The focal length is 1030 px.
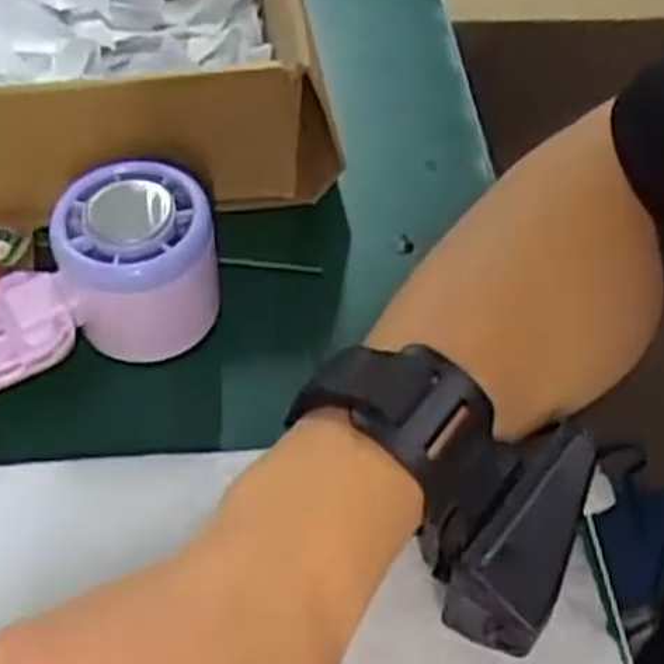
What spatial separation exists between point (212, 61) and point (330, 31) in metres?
0.067

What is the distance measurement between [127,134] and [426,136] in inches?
5.66

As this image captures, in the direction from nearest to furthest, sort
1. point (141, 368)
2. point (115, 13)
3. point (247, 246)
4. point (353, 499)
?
point (353, 499)
point (141, 368)
point (247, 246)
point (115, 13)

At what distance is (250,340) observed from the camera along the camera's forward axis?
1.305 feet

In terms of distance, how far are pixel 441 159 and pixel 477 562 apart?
0.219m

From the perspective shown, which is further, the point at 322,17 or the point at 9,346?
the point at 322,17

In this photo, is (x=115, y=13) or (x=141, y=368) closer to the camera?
(x=141, y=368)

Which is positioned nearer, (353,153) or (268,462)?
(268,462)

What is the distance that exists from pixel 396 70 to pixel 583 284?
7.44 inches

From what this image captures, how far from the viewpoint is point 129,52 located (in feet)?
1.540

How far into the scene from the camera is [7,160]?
391 mm

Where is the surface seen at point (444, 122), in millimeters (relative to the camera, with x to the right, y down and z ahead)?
(53, -99, 478)

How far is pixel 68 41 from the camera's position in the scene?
45.9cm

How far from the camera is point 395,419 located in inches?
11.62

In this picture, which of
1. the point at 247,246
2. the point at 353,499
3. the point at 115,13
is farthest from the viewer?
the point at 115,13

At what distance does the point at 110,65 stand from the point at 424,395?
0.814 feet

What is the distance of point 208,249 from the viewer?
14.48 inches

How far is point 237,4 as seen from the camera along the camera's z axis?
49.3 centimetres

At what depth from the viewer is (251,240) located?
16.75 inches

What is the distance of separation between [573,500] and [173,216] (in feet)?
0.537

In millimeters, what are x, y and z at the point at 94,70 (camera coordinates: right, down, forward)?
(-108, -119, 461)

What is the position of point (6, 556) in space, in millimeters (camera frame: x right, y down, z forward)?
(-105, 72, 332)

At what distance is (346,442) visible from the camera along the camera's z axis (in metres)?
0.298
